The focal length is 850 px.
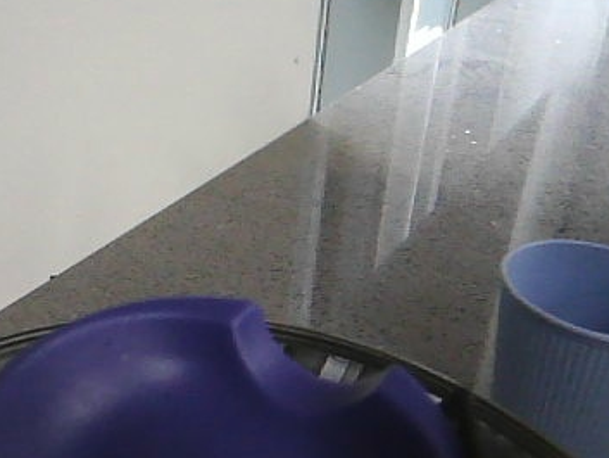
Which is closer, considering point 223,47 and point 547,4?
point 223,47

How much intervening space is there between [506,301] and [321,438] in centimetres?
31.6

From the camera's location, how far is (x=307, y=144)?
764 mm

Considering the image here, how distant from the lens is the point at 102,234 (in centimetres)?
58.0

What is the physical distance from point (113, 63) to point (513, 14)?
846 millimetres

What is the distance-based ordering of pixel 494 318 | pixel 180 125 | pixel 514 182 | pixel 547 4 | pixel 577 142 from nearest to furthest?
1. pixel 494 318
2. pixel 180 125
3. pixel 514 182
4. pixel 577 142
5. pixel 547 4

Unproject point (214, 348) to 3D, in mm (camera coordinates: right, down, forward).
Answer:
(-11, 15, 107)

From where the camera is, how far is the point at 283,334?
20.1 centimetres

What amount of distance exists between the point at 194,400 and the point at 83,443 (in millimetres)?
14

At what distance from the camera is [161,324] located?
10.7 cm

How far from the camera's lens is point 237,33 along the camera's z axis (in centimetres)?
65.2

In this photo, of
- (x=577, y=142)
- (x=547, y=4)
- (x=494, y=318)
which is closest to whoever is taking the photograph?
(x=494, y=318)

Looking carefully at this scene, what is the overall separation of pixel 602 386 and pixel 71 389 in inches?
12.67

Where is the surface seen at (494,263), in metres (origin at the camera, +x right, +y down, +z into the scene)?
(0.133, 0.024, 0.622)

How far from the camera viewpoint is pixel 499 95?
3.044 feet

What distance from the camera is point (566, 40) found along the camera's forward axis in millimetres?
1139

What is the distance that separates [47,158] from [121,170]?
8.1 centimetres

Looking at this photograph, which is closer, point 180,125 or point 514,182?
point 180,125

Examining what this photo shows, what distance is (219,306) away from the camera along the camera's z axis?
10.9cm

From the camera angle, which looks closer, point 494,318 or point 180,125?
point 494,318

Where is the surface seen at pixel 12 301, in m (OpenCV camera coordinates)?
(-0.181, 0.045, 0.515)

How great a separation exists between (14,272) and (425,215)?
0.321m

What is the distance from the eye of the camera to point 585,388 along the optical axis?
382 mm
